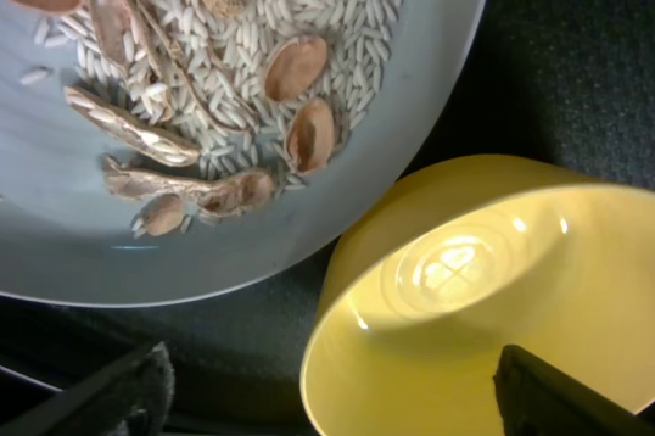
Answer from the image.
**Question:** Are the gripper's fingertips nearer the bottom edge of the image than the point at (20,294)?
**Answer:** yes

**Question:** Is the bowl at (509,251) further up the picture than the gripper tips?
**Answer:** yes

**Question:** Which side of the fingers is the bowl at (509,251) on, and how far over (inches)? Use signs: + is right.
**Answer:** +2.7

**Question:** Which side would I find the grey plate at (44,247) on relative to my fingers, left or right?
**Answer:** left

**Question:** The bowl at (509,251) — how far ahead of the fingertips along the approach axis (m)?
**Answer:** 0.061

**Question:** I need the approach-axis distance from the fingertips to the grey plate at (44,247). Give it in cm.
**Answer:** 3.7

